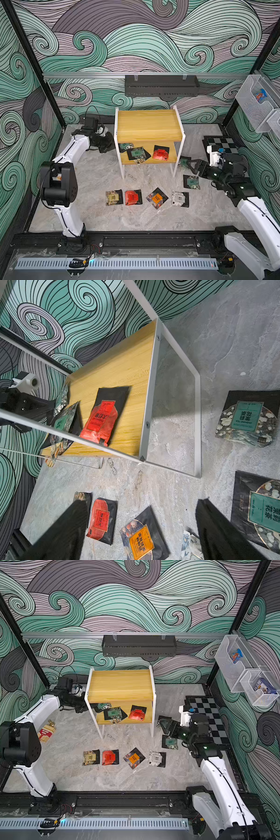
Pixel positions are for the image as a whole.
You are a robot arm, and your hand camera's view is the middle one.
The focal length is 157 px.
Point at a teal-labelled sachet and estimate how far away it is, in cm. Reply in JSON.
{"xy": [248, 417], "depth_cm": 25.0}
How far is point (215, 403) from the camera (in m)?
0.30
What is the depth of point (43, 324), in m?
0.64
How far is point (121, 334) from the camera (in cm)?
61.1
